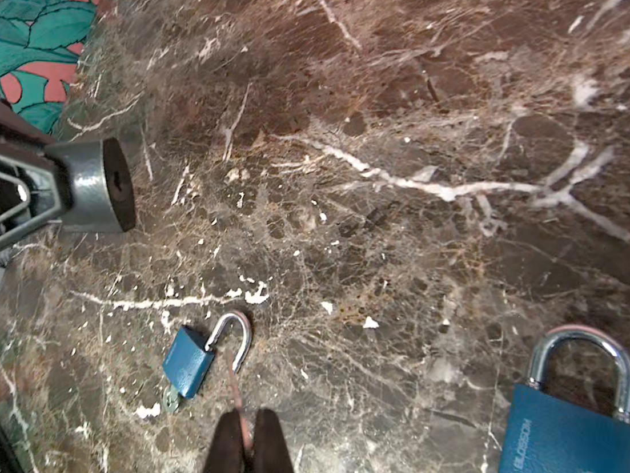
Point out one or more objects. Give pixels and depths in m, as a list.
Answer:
- dark padlock [188, 362]: 0.271 m

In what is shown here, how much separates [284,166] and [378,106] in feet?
0.251

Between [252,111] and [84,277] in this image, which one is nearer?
[252,111]

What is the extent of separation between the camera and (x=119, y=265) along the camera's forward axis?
1.236 ft

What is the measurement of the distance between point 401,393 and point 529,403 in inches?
2.17

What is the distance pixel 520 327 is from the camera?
0.192 m

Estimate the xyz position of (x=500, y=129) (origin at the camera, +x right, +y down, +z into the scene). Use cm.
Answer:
(9.2, -5.2, 21.5)

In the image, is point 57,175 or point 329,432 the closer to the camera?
point 57,175

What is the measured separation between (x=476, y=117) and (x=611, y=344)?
0.113 m

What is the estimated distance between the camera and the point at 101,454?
12.57 inches

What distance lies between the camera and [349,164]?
0.843 ft

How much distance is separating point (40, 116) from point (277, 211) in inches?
23.88

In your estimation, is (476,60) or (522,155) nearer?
(522,155)

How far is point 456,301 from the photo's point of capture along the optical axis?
0.207 metres

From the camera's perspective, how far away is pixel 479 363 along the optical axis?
7.71 inches

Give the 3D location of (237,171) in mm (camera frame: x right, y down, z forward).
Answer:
(-66, -51, 313)

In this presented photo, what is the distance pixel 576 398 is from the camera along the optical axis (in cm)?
17.8

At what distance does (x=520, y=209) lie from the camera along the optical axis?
0.663 feet
